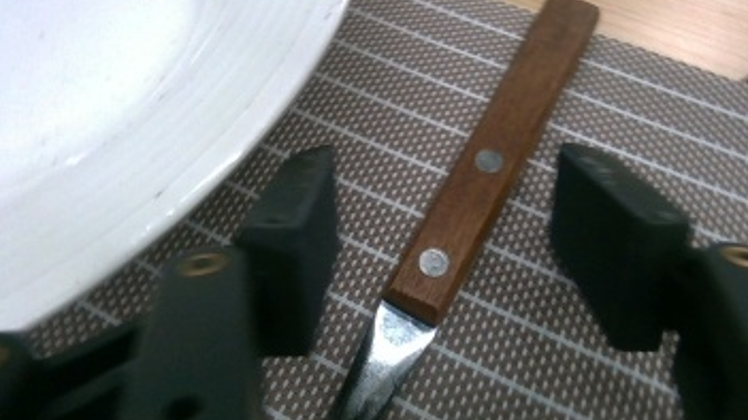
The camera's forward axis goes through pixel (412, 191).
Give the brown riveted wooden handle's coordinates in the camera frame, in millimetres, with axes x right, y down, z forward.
(13, 1, 103)
